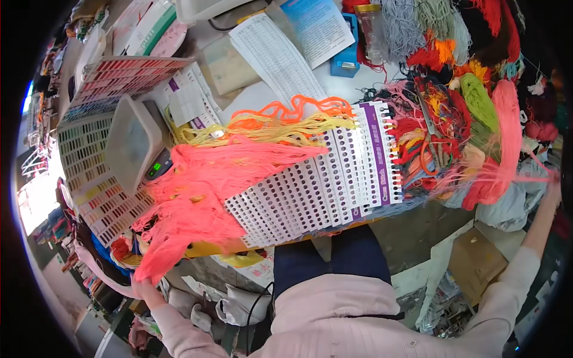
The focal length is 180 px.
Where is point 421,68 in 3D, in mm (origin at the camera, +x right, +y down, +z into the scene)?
(329, -282, 341)

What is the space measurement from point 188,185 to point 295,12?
0.569m

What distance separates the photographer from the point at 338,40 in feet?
0.962

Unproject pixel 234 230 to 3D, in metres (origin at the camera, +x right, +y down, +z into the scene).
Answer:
(-0.191, 0.169, 0.516)

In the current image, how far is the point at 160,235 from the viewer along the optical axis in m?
0.486

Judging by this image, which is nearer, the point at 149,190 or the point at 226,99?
the point at 226,99

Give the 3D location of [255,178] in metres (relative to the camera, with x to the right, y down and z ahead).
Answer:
(-0.102, 0.010, 0.446)

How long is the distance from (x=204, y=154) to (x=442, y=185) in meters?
0.660

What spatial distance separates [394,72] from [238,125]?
0.427m

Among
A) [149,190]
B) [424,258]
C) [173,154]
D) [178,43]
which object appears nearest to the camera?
[178,43]

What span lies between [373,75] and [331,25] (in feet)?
0.533

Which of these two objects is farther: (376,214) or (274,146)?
(376,214)

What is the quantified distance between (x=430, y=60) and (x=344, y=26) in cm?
22.4

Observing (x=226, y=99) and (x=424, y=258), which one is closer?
(x=226, y=99)

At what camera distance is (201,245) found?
0.600 metres

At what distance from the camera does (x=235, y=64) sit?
353 millimetres

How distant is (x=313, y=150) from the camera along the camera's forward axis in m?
0.407

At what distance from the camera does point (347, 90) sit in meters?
0.396

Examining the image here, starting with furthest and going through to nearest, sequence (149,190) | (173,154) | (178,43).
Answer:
(149,190) → (173,154) → (178,43)

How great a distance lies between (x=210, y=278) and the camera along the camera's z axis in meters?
1.509

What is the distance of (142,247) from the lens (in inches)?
19.73

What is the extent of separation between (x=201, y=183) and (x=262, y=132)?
0.235 meters

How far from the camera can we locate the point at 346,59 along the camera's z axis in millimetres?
328
